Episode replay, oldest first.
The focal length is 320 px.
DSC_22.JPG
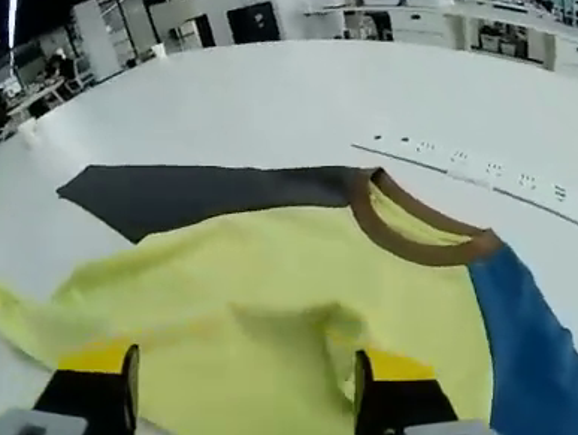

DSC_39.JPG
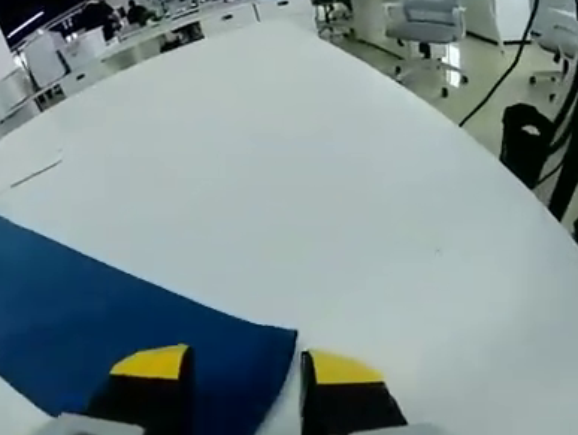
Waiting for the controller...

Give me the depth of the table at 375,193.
Approximately 7.9 inches.
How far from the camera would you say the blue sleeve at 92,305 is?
Approximately 6.7 inches.
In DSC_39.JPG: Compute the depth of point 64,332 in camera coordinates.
Approximately 6.1 inches.
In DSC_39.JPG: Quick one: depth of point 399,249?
Approximately 6.5 inches.
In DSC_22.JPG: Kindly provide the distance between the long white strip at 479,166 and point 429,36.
Approximately 75.4 inches.
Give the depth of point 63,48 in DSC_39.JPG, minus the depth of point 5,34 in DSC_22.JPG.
-55.2 inches.
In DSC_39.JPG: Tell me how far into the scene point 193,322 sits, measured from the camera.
Approximately 6.0 inches.
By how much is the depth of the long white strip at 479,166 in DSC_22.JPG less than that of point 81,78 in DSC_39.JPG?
57.1 inches.
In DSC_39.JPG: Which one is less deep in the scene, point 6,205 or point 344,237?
Point 344,237.
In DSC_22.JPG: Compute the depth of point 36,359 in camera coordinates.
Approximately 7.1 inches.
